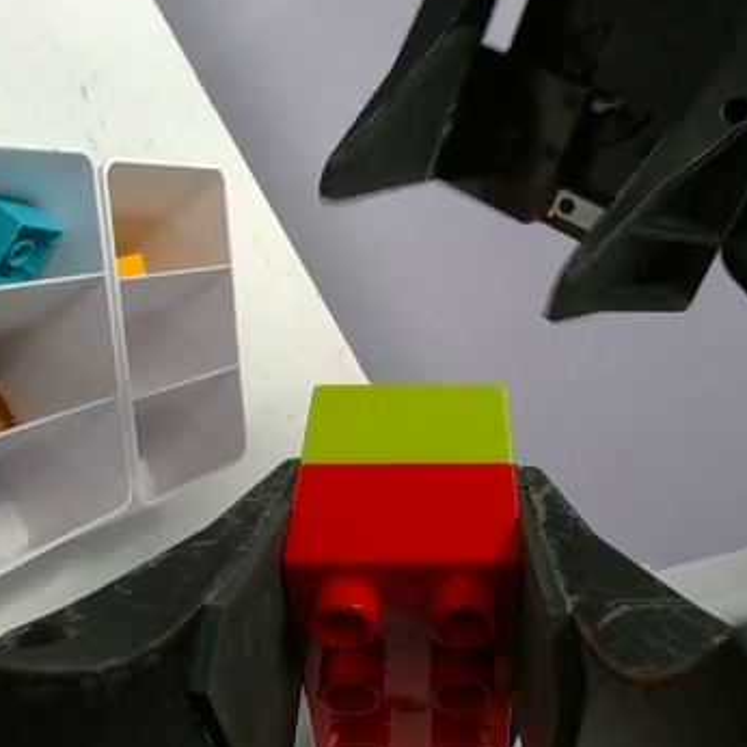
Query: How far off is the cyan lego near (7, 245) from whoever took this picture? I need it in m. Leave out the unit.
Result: 0.34
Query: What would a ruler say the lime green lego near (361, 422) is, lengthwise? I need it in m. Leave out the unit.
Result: 0.03
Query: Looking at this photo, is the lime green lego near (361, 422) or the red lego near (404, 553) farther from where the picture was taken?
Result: lime green lego
